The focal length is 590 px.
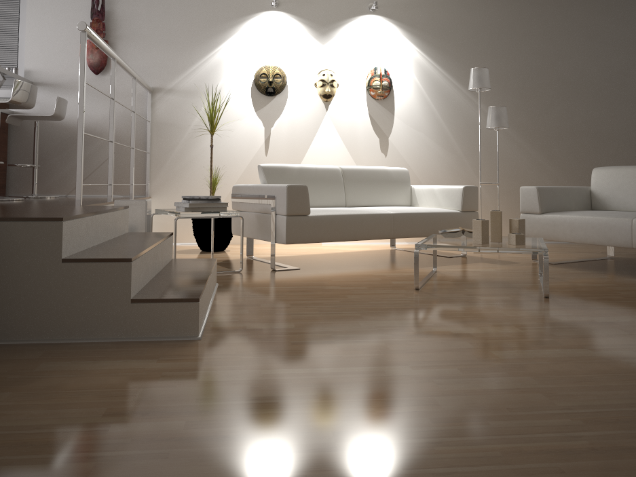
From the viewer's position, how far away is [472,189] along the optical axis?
4.75 metres

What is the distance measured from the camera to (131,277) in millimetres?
2252

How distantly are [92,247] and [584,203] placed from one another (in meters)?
3.69

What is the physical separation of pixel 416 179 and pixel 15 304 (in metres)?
4.32

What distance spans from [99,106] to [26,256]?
369 centimetres

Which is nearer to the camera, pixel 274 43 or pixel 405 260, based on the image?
pixel 405 260

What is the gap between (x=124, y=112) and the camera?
553 cm

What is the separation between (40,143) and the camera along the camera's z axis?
18.0 feet

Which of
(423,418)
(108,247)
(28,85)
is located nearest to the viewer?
(423,418)

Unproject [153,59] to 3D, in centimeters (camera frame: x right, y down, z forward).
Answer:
(-158, -171, 552)

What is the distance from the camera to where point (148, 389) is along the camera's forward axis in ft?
5.75

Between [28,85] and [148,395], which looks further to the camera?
[28,85]

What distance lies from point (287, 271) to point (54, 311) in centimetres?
194

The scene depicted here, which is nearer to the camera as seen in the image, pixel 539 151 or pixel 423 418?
pixel 423 418

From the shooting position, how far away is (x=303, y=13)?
5634 millimetres

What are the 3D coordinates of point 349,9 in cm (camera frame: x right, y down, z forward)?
(31, -228, 568)

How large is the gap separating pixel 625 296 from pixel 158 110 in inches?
166

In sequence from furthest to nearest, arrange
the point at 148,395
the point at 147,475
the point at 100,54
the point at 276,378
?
the point at 100,54, the point at 276,378, the point at 148,395, the point at 147,475

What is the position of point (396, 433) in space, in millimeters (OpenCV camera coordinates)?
(183, 449, 1474)

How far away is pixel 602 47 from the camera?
6.01m

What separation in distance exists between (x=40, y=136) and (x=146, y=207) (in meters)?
2.56

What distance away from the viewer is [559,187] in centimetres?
453

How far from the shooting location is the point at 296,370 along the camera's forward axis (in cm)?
193
